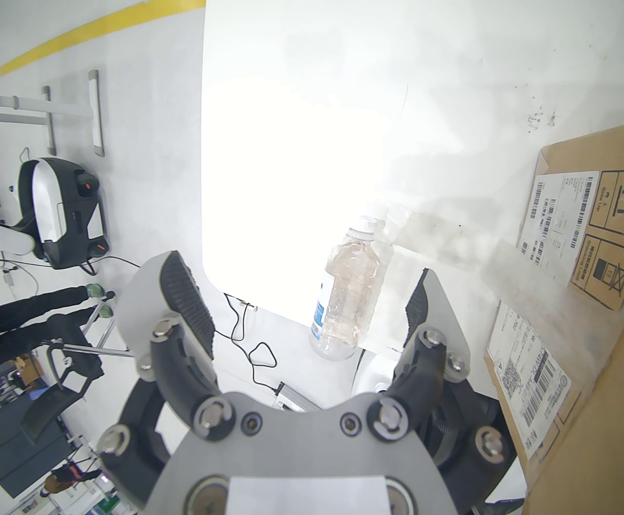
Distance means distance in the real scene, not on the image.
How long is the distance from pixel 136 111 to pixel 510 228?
1630mm

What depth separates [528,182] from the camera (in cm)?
21.4

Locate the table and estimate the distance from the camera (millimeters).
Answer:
(303,147), 292 millimeters

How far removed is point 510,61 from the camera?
19.1cm

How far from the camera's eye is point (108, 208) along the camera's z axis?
146.9 centimetres

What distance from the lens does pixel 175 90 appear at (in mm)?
1053

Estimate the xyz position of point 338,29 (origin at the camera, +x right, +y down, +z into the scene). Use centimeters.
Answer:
(3.8, -25.1, 23.9)

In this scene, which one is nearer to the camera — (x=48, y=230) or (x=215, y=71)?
(x=215, y=71)

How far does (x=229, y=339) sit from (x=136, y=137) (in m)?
1.227

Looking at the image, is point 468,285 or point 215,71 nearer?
point 468,285

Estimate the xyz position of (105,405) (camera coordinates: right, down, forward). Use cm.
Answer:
(-230.3, 169.3, 252.4)

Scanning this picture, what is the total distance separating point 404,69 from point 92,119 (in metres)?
1.833

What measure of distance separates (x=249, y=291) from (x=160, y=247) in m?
1.257

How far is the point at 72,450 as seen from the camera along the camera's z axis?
3.754 metres

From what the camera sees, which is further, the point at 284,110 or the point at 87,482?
the point at 87,482

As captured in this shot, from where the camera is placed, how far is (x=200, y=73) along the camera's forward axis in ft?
3.227

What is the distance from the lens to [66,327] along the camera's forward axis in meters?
1.249

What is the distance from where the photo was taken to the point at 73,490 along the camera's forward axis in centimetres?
302.2
